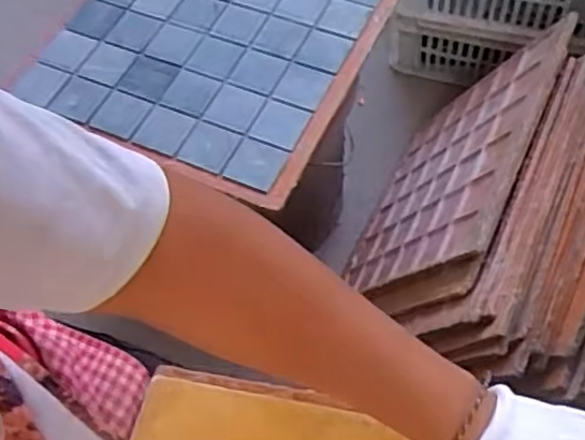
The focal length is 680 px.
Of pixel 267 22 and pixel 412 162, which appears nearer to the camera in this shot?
pixel 267 22

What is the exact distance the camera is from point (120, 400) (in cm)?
44.3

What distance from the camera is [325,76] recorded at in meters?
0.70

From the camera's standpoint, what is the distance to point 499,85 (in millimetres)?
826

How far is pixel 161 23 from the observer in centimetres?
74.5

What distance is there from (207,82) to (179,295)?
0.41 meters

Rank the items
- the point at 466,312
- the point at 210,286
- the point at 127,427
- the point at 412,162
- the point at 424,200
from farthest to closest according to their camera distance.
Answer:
the point at 412,162 → the point at 424,200 → the point at 466,312 → the point at 127,427 → the point at 210,286

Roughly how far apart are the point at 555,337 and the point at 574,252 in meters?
0.08

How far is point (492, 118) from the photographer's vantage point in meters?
0.79

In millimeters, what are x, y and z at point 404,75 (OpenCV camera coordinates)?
(188, -243, 1137)

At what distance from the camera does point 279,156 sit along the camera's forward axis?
0.67 meters

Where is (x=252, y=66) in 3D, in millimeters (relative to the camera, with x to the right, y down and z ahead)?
(-42, -162, 715)

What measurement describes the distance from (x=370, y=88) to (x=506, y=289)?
0.59 metres

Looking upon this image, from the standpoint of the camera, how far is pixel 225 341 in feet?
1.17

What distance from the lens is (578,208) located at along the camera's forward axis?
0.64 metres

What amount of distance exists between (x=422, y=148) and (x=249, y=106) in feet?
1.22

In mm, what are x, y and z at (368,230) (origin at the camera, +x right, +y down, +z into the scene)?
(111, 15, 983)

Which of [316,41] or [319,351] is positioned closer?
[319,351]

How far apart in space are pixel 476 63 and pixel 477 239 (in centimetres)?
49.8

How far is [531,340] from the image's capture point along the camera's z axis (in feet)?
1.92

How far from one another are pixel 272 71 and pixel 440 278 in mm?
279

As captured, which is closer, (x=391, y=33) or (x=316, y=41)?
(x=316, y=41)

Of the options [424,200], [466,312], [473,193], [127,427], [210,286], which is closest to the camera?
[210,286]
